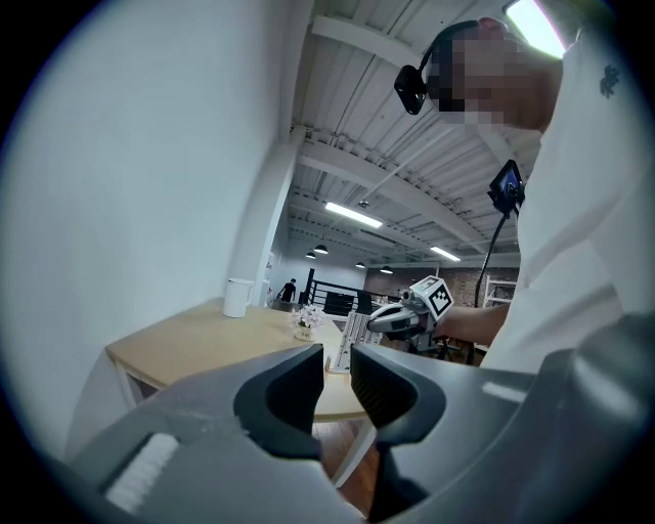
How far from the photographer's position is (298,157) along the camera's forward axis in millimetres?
1839

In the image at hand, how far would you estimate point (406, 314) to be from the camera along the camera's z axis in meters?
0.312

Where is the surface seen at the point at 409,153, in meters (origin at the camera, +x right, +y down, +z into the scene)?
(1.069, -1.526, 1.722)

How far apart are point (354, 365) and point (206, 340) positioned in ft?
2.363

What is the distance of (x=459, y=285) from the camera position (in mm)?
3718

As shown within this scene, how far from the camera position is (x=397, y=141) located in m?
1.614

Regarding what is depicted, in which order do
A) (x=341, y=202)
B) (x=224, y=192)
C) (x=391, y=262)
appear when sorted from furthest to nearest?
(x=391, y=262) > (x=341, y=202) > (x=224, y=192)

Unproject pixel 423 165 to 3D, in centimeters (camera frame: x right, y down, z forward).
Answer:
(135.9, -147.6, 187.9)

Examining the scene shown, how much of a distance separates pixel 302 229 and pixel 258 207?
2968 mm

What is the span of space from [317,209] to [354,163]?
6.335ft

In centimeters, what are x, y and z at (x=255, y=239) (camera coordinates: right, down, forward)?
(-78.3, -25.2, 149.3)

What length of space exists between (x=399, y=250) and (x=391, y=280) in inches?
38.04

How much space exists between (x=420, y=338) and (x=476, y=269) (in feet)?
16.231

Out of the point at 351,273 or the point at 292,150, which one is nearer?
the point at 292,150

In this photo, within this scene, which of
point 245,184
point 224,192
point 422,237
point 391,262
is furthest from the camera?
point 391,262

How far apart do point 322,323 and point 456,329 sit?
628mm

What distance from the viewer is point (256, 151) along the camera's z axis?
1.111m

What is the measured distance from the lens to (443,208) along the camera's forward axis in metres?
2.576

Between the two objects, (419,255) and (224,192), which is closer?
(224,192)

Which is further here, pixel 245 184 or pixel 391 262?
pixel 391 262

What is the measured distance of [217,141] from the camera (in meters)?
0.580

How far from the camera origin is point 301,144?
1770 millimetres

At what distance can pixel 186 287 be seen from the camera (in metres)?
0.682
